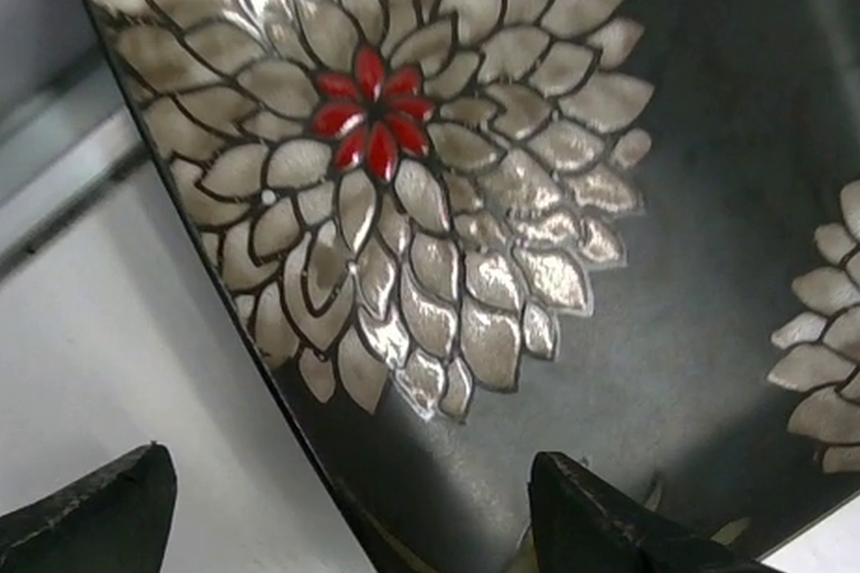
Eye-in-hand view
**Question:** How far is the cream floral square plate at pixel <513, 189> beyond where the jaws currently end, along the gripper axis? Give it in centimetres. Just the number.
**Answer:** 6.6

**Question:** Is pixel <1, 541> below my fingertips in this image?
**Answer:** yes

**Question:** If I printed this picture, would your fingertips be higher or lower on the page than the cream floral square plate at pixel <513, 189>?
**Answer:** lower

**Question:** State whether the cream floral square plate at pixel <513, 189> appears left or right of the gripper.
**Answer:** right

